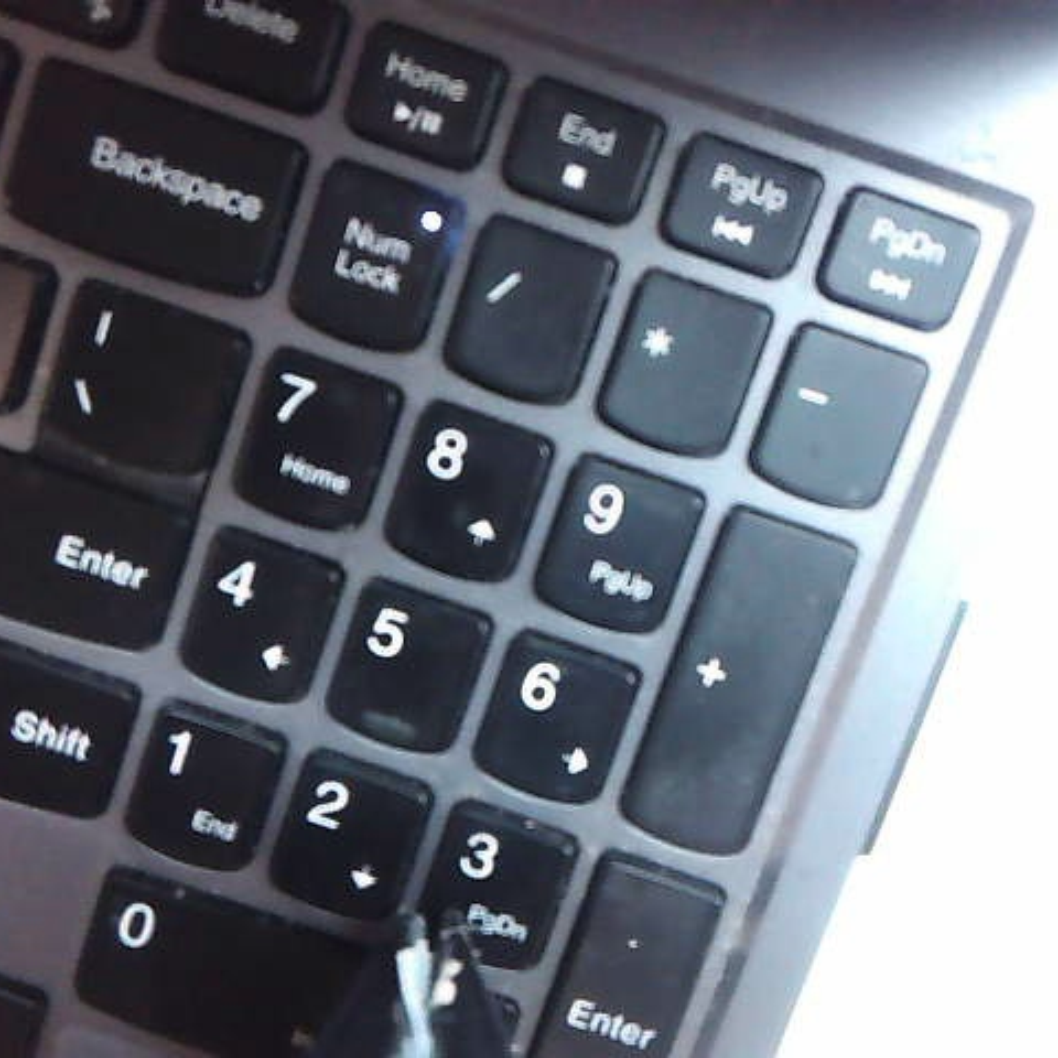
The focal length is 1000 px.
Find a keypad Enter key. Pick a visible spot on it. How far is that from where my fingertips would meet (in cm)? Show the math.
Where the fingertips would meet: pixel (421, 916), depth ≈ 9.6 cm
Keypad Enter key: pixel (624, 979), depth ≈ 10.4 cm
Ahead = object depth - fingertip depth = 10.4 - 9.6 = 0.8 cm
Right of the fingertips ≈ 2.0 cm
Down from the fingertips ≈ 1.0 cm
Total distance = √(ahead² + right² + down²) = √(0.8² + 2.0² + 1.0²) = 2.4 cm
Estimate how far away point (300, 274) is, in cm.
9.7
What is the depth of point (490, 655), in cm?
10.1
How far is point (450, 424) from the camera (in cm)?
9.8
